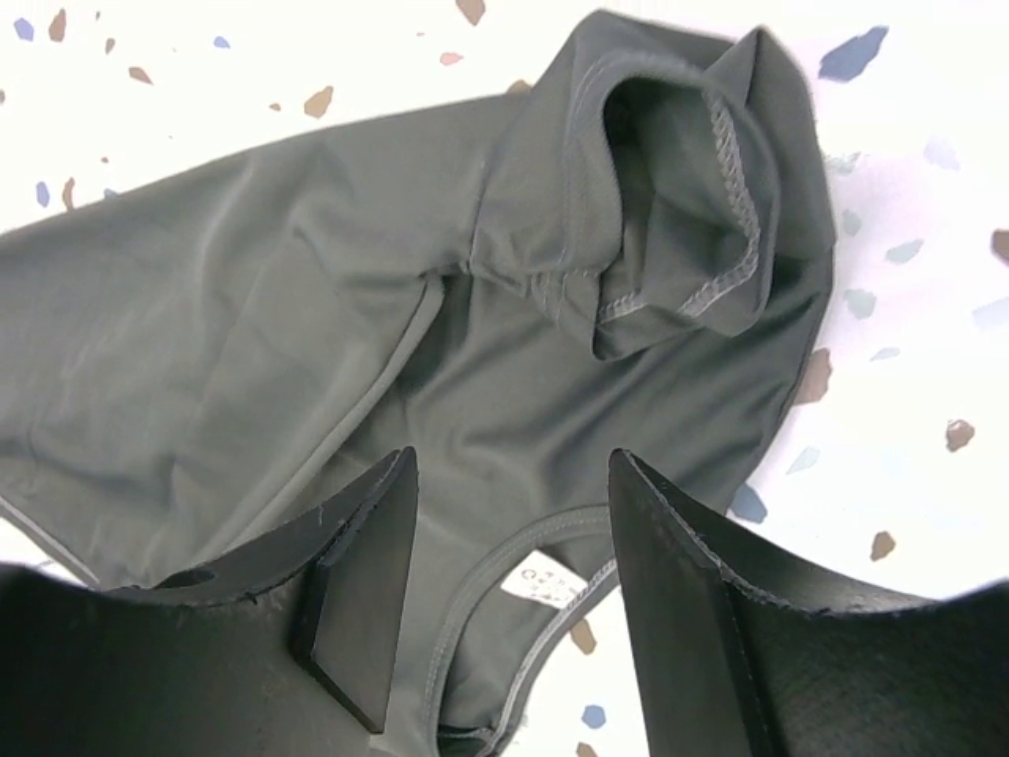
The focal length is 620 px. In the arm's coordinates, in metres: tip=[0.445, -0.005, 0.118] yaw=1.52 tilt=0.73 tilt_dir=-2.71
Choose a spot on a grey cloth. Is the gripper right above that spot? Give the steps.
Grey cloth: pixel (516, 287)
Going straight down, the gripper lands at: (616, 373)
Error right in the picture ≈ -0.038 m
Error up in the picture ≈ 0.033 m
Picture right, in the arm's axes = (cos(yaw), sin(yaw)) = (cos(1.52), sin(1.52)) = (0.051, 0.999)
Picture up, in the arm's axes = (-sin(yaw), cos(yaw)) = (-0.999, 0.051)
Move = error right · picture right + error up · picture up = -0.038 · (0.051, 0.999) + 0.033 · (-0.999, 0.051) = (-0.035, -0.036) m
Target = tip + move = (0.445, -0.005) + (-0.035, -0.036) = (0.410, -0.041) m
Distance to move = √((-0.035)² + (-0.036)²) = 0.050 m
Lined up (within 0.02 m)? 0.050 ≥ 0.02, so no
